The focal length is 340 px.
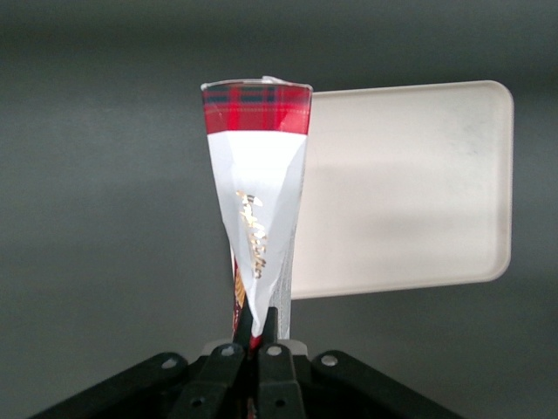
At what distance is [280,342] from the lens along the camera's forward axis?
137mm

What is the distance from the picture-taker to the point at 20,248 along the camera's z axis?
0.445 metres

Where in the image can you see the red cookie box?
(258, 188)

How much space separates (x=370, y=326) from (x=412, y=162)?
0.767ft

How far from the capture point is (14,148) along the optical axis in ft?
1.398

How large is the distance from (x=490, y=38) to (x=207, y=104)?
452 millimetres

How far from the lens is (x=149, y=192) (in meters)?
0.440

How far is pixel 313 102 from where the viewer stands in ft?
1.406

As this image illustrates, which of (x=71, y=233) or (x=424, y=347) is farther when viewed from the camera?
(x=424, y=347)

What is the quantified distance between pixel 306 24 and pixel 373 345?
0.438m

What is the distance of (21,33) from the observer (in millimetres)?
407

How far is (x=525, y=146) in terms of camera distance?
44.6 cm

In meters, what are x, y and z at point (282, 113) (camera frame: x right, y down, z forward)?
(0.000, -0.038, 0.127)

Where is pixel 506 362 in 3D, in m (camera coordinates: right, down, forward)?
(0.328, 0.217, 0.491)

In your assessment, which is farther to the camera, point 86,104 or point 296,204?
point 86,104

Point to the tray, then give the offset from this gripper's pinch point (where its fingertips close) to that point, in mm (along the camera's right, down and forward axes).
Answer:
[497, 183], offset (302, -93, 288)

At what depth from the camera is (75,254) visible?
44.8cm

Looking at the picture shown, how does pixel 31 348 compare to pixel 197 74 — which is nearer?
pixel 197 74

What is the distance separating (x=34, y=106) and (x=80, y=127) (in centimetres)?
6.0
